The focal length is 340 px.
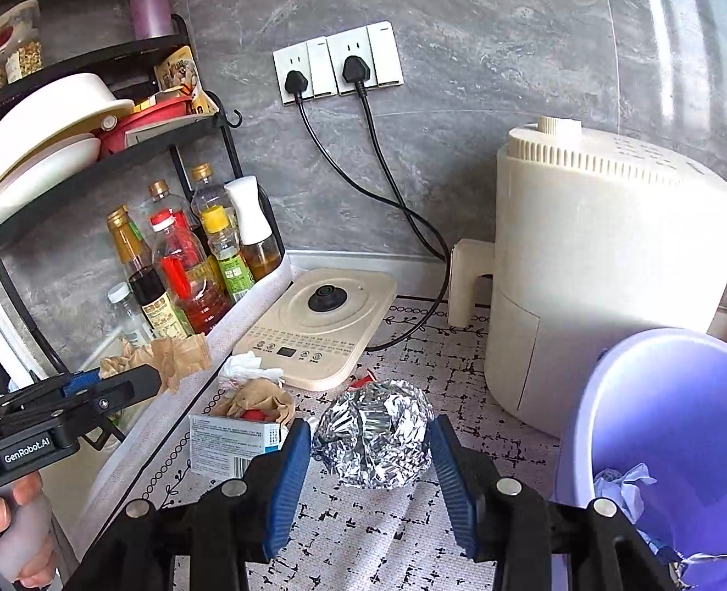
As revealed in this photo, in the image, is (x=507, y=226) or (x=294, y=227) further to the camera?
(x=294, y=227)

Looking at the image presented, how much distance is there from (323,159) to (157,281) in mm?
305

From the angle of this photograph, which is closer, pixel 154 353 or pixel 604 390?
pixel 604 390

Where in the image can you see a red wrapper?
(361, 381)

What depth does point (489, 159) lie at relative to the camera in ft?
1.214

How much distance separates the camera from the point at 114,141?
0.304 m

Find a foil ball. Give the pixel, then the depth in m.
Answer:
[374,444], 0.106 m

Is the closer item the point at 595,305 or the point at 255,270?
the point at 595,305

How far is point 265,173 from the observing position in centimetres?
51.4

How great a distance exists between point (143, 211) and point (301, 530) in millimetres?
571

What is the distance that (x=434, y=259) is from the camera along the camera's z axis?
479mm

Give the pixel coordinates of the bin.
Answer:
(699, 338)

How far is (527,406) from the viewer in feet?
0.869

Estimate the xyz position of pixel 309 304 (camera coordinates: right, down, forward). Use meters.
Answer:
(-0.076, 0.013, 0.477)

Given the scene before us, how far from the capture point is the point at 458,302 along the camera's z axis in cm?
37.2

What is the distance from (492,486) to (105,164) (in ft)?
1.488

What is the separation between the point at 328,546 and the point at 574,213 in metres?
0.307

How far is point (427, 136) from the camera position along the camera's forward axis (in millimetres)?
386

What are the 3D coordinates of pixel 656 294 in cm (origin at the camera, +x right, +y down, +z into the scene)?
(18.0, -0.7, 15.0)

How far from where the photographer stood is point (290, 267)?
1.903 ft

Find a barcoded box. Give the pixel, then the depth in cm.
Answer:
(231, 444), 27.5 cm
